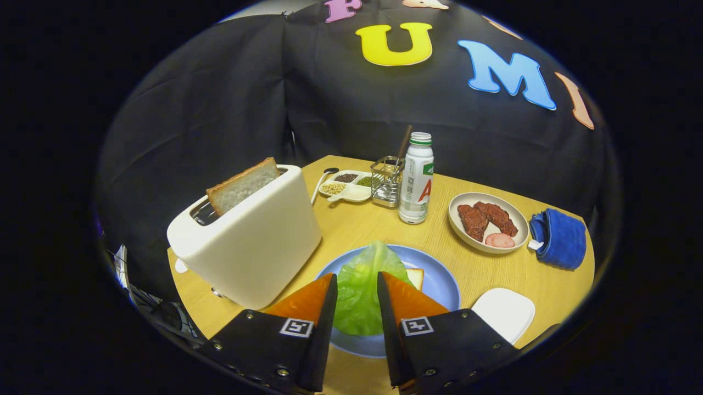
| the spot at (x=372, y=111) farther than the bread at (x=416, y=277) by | 39.1 centimeters. |
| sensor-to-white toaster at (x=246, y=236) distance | 16.5 centimeters. |
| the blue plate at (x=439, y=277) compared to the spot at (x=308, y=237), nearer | The blue plate at (x=439, y=277). |
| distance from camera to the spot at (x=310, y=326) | 6.2 centimeters. |
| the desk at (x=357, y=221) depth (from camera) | 38.9 centimeters. |
